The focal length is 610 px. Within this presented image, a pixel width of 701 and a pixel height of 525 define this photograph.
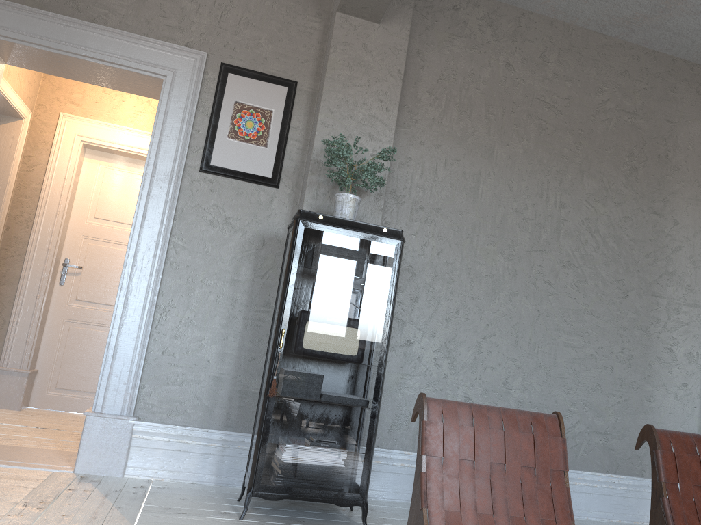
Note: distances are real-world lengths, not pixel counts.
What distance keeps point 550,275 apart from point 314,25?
2.19 meters

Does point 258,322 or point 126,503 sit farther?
point 258,322

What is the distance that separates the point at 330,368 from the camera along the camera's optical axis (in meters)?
2.92

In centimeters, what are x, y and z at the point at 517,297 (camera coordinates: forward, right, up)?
(391, 91, -22)

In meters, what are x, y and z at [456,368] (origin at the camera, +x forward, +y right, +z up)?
(3.75, 0.50, -0.66)

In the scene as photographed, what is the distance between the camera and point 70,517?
2416 mm

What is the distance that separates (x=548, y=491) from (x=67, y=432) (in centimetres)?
348

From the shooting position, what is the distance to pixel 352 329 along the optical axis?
2.97 meters

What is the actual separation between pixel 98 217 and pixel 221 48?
230 centimetres

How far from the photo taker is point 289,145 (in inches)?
143

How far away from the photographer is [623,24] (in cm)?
419

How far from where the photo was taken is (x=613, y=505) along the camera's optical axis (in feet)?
12.8

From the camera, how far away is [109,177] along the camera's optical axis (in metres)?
5.21

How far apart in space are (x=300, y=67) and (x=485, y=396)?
7.64 feet

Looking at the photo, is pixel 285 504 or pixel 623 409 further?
pixel 623 409

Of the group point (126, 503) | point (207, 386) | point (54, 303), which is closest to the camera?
point (126, 503)

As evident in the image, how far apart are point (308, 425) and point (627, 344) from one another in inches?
93.2

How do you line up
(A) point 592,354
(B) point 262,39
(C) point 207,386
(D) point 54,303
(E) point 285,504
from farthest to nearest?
(D) point 54,303
(A) point 592,354
(B) point 262,39
(C) point 207,386
(E) point 285,504

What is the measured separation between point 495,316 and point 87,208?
3.53 m

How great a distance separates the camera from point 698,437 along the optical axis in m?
2.16

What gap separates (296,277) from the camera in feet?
9.61

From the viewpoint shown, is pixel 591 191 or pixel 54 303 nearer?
pixel 591 191

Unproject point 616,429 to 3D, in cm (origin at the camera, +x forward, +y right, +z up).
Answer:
(400, 158, -110)
